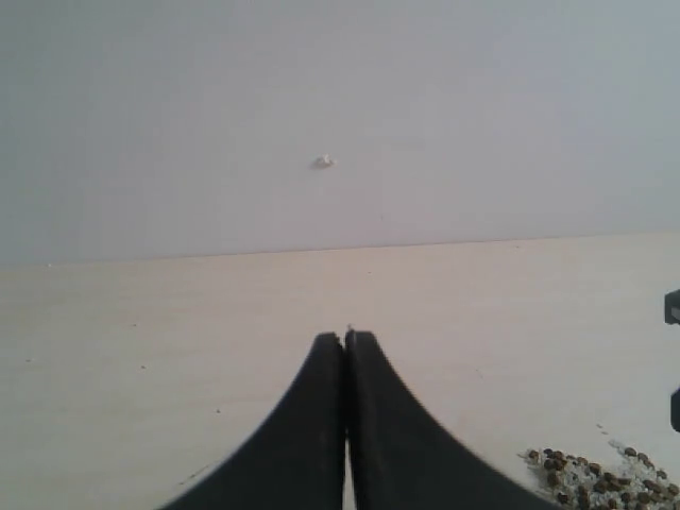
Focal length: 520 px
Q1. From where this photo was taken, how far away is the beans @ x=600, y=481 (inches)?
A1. 14.5 in

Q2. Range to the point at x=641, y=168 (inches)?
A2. 30.0 in

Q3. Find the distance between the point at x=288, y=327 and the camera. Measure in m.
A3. 0.536 m

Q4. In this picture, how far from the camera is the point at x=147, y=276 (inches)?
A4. 24.7 in

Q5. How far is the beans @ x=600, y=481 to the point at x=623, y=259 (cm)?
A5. 43.3 cm

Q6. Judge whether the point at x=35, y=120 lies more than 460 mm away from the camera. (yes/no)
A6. yes

